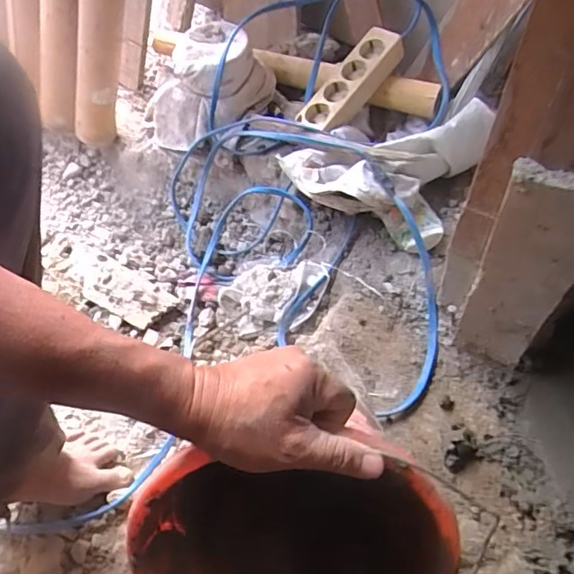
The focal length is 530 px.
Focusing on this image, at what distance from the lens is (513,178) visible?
17.17 inches

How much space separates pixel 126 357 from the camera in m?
0.318

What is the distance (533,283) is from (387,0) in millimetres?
517

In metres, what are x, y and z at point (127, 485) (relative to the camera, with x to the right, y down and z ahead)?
(-0.197, 0.244, 0.654)

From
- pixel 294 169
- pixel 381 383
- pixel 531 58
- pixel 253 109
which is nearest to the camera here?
pixel 531 58

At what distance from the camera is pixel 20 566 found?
24.34 inches

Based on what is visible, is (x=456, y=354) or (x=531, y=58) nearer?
(x=531, y=58)

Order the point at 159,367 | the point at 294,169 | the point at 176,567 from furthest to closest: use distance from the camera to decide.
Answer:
the point at 294,169 > the point at 176,567 > the point at 159,367

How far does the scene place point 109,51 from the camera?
85.3cm

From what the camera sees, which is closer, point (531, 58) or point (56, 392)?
point (56, 392)

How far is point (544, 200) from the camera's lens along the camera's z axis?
43.0cm

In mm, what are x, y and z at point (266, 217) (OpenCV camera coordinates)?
(-32, -111, 854)

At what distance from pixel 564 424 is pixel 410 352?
185 mm

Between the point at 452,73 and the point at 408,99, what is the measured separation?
0.220 feet

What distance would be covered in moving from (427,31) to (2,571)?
932 millimetres

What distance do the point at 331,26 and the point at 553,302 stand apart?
1.905 ft

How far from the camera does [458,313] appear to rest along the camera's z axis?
62.1 centimetres

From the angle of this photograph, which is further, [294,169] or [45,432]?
[294,169]

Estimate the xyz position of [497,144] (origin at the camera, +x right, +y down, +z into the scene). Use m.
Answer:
(0.177, -0.120, 0.450)

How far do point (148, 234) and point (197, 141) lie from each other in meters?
0.178

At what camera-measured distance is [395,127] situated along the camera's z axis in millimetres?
822

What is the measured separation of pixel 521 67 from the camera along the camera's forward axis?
39.3 cm

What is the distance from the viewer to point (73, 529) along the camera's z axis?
2.068ft
